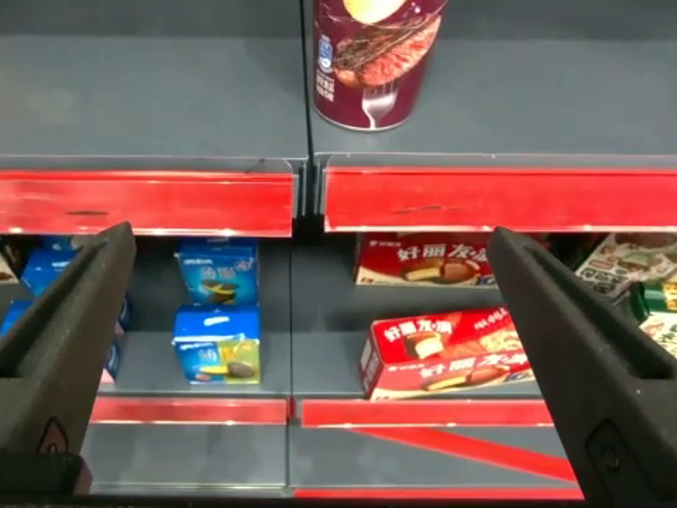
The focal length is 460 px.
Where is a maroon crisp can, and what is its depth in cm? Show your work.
Position in the image: (375, 57)
Opposite edges: (314, 63), (424, 66)
Span in pixels = √((424 − 314)² + (66 − 63)²) = 110 px
True span ≈ 6.3 cm
Distance = focal length × true span ÷ span in pixels = 460 × 6.3 ÷ 110 = 26.3 cm
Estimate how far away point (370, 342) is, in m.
0.553
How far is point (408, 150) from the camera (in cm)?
28.0
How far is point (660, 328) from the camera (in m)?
0.517
